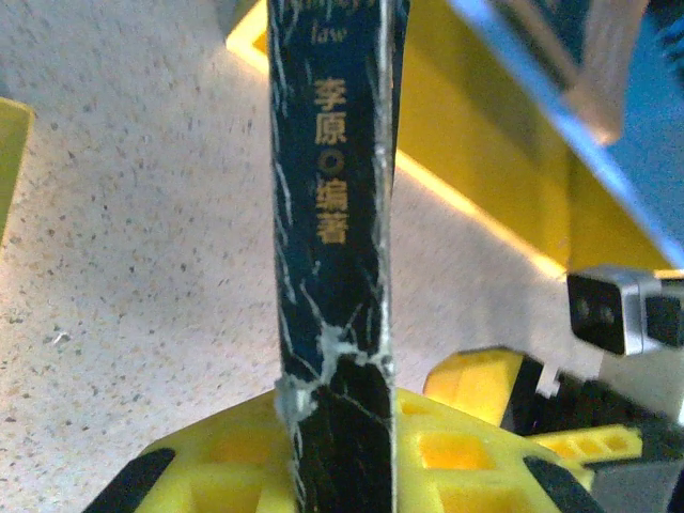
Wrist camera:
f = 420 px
Is the distance from the camera to point (93,137) greater than the distance to point (495,385)?
=> No
which is deeper point (218,283) or point (94,414)
=> Point (218,283)
What depth would a depth sensor at the camera report for point (600,51), in inches?
=> Approx. 9.8 inches
Under 3.8 inches from the camera, point (53,408)?
=> No
Distance of point (88,490) from the lens, in inches?
=> Approx. 8.0 inches
What distance is there between point (600,51) and point (94,414), in inches?
=> Approx. 13.7 inches
